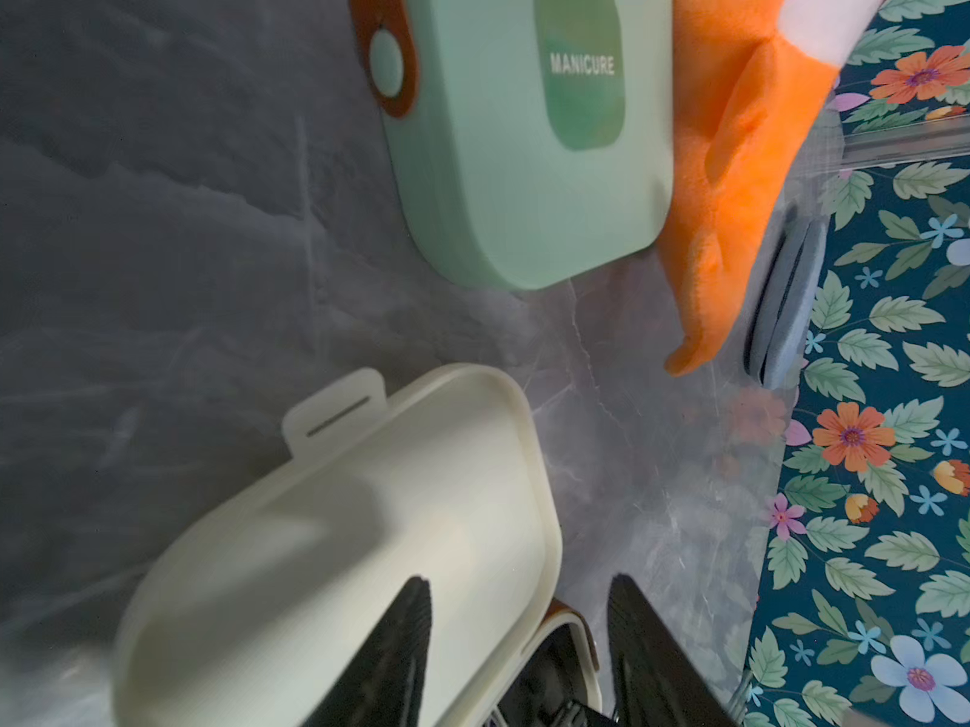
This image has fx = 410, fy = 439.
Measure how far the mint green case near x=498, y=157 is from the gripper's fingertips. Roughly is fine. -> approx. 4 in
